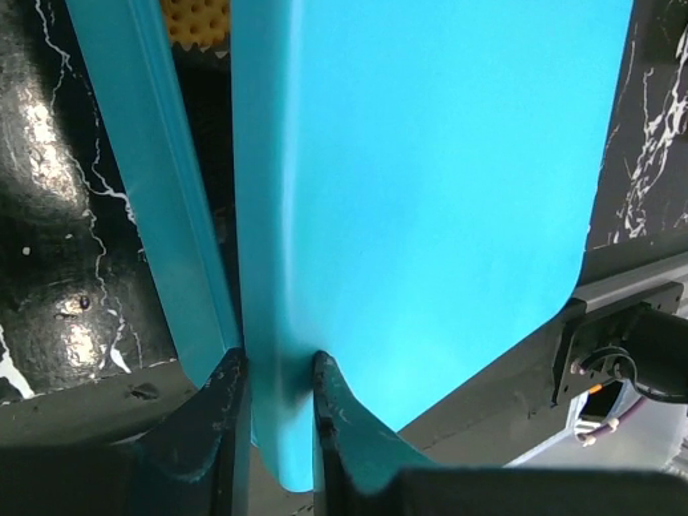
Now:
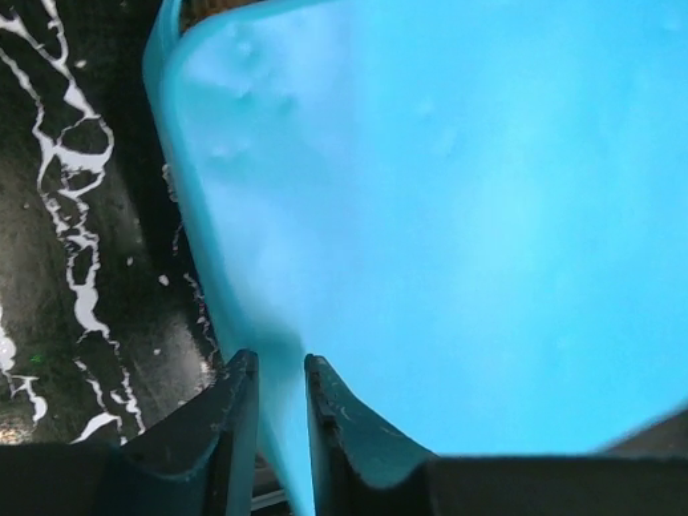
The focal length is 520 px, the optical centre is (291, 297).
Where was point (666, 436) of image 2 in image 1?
[535, 360]
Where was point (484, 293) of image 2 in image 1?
[436, 184]
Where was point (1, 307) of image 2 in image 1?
out of view
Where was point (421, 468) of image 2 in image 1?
on the gripper
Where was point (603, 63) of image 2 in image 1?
out of view
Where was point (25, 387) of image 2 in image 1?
out of view
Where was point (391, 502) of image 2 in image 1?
on the gripper
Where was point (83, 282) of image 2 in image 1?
out of view
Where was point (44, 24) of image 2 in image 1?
out of view
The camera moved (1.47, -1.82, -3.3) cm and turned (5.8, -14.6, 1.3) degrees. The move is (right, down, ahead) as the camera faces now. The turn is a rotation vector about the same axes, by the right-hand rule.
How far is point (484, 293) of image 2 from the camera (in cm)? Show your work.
In image 1: (436, 184)
Lens distortion: small
With the camera's turn undone = (436, 184) rotated by (-5.8, 14.6, -1.3) degrees = (587, 224)
Disparity in x = 587 - 484 = 103 px
Pixels from centre = 587 - 291 = 296 px
Depth = (focal length * move right - pixels from centre * move ahead) / disparity = (520 * 1.47 - 296 * (-3.3)) / 103 = (764.4 - (-976.8)) / 103 = 1741.2 / 103 = 16.9 cm
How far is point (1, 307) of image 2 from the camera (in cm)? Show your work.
In image 1: out of view, so can't triangulate
Depth ~ 18.9 cm
